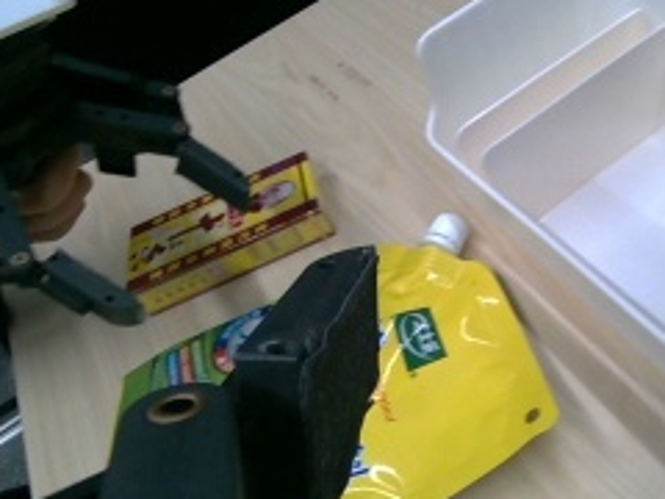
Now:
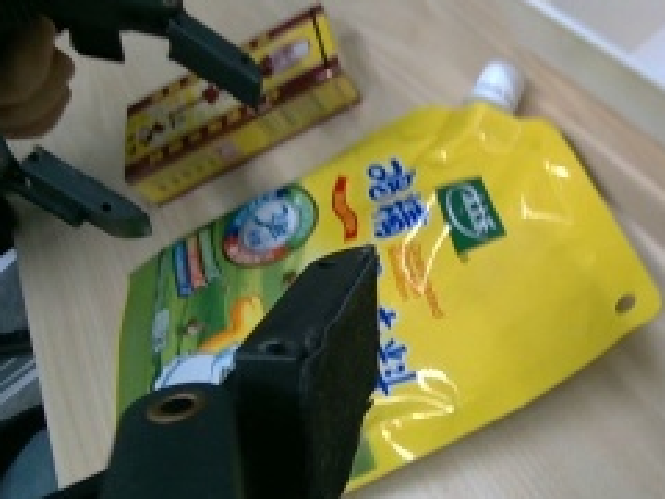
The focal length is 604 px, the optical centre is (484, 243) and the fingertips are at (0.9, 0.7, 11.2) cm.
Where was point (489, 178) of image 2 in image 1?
[435, 309]
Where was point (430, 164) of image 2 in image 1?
[389, 294]
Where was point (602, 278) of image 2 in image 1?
[518, 394]
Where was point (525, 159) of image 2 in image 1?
[464, 294]
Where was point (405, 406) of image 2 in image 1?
[360, 495]
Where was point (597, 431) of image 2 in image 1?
out of view
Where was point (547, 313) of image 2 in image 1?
[475, 420]
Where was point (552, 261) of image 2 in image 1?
[481, 378]
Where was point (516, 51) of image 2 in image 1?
[463, 202]
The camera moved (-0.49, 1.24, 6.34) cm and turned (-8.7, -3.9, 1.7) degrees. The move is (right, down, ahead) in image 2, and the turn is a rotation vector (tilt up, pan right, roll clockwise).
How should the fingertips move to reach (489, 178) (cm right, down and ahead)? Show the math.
Same point in image 1: (435, 309)
Lens distortion: small
With the camera's turn undone = (435, 309) rotated by (8.7, 3.9, -1.7) degrees = (477, 218)
Parallax in y = 218 - 178 = 40 px
Pixels from centre = 218 - 243 = -25 px
Depth = (focal length × move down - pixels from centre × move ahead) / parallax = (604 × 1.24 - (-25) × 6.34) / 40 = (748.96 - (-158.5)) / 40 = 907.46 / 40 = 22.7 cm
Right of the camera = (x - centre x) × depth / focal length = (489 - 484) × 22.7 / 604 = 0.2 cm
Down from the camera = (y - centre y) × depth / focal length = (178 - 243) × 22.7 / 604 = -2.4 cm
From the fingertips = (right, down, depth) - fingertips = (0.2, -2.4, 22.7) - (0.9, 0.7, 11.2) = (-0.7, -3.1, 11.5) cm
Would closing now pinch that exact spot? no
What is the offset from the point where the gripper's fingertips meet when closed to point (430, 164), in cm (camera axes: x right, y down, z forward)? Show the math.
Same point in image 1: (389, 294)
Lens distortion: small
With the camera's turn undone = (389, 294) rotated by (8.7, 3.9, -1.7) degrees = (431, 204)
Parallax in y = 204 - 164 = 40 px
Pixels from centre = 204 - 243 = -39 px
Depth = (focal length × move down - pixels from centre × move ahead) / parallax = (604 × 1.24 - (-39) × 6.34) / 40 = (748.96 - (-247.26)) / 40 = 996.22 / 40 = 24.9 cm
Right of the camera = (x - centre x) × depth / focal length = (430 - 484) × 24.9 / 604 = -2.2 cm
Down from the camera = (y - centre y) × depth / focal length = (164 - 243) × 24.9 / 604 = -3.3 cm
From the fingertips = (right, down, depth) - fingertips = (-2.2, -3.3, 24.9) - (0.9, 0.7, 11.2) = (-3.1, -4.0, 13.7) cm
Would closing now pinch that exact spot? no
